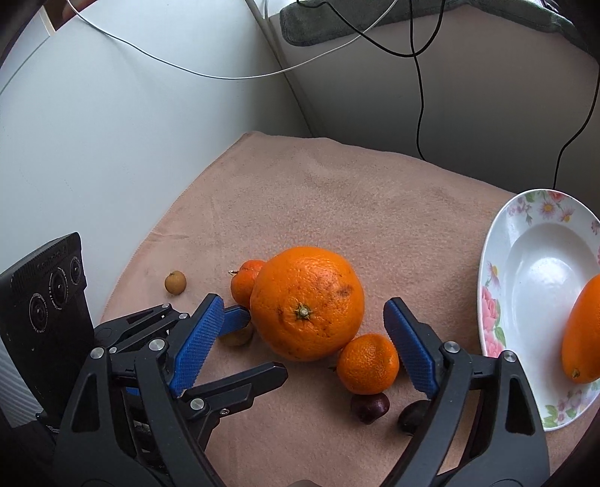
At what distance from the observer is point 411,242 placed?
167 millimetres

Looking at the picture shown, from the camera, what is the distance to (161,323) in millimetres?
135

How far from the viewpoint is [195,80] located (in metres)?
0.271

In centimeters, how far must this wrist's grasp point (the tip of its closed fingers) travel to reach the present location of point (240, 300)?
6.6

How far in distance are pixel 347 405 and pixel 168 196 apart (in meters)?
0.359

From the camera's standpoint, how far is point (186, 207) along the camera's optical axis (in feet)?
1.042

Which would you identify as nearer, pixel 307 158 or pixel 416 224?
pixel 416 224

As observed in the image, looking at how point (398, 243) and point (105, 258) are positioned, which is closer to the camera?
point (398, 243)

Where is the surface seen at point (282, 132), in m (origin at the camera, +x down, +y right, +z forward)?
(-0.216, -0.040, 0.445)

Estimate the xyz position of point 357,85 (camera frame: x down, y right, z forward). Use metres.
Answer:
(-0.250, 0.092, 0.313)

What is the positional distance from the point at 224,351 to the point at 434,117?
39.3cm

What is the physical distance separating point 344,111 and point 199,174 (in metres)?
0.286

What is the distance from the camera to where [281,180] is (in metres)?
0.267

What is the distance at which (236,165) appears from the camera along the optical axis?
1.082 feet

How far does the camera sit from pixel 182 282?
22.8 centimetres

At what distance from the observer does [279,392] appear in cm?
14.0

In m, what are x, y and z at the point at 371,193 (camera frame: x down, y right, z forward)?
(-0.041, 0.065, 0.206)

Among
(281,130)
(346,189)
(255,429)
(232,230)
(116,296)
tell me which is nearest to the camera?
(255,429)

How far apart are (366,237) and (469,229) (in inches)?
3.54

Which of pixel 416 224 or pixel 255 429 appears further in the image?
pixel 416 224

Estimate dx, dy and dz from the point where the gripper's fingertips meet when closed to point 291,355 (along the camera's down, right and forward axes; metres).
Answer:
(0.033, -0.007, -0.007)

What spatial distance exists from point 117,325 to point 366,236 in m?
0.216

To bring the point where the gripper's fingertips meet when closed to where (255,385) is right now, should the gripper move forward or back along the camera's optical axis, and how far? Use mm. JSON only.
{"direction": "back", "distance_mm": 33}

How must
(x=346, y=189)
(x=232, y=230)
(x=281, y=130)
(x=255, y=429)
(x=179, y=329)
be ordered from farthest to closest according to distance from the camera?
1. (x=281, y=130)
2. (x=232, y=230)
3. (x=346, y=189)
4. (x=255, y=429)
5. (x=179, y=329)

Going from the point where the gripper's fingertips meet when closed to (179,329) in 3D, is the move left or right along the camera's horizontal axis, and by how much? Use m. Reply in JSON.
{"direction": "left", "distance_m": 0.052}

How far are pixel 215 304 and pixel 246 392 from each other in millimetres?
47

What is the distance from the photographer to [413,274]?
0.154 metres
